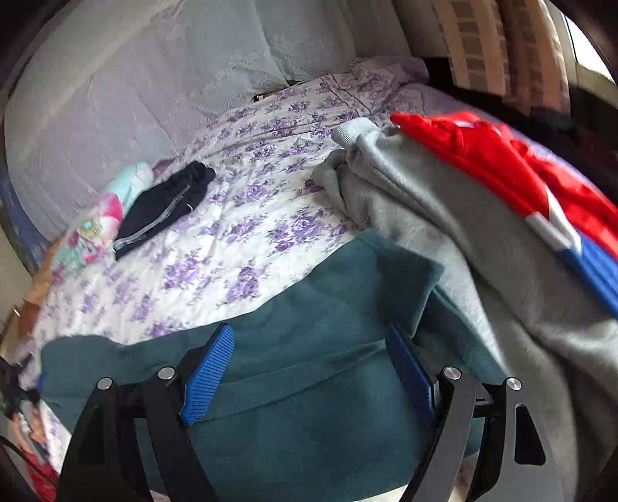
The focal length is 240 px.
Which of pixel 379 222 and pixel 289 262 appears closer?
pixel 379 222

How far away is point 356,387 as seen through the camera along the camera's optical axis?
5.10 inches

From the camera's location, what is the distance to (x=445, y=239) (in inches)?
6.14

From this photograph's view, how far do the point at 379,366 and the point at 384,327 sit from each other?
2.6cm

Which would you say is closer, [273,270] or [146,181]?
[273,270]

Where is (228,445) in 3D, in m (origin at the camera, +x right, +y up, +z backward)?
(-0.055, -0.123, -0.118)

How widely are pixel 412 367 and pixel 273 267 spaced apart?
176 millimetres

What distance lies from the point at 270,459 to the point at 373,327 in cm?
11.1

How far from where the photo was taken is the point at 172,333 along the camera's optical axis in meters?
0.19

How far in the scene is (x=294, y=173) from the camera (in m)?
0.37

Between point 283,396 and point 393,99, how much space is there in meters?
0.65

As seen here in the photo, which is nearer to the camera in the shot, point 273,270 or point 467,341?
point 467,341

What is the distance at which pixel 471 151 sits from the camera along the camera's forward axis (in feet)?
0.46

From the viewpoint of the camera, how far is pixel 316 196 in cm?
30.5

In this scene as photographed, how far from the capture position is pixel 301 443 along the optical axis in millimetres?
113

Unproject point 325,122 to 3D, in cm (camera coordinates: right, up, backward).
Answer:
(3.4, 34.2, -50.4)

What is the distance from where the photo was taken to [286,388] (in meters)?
0.14
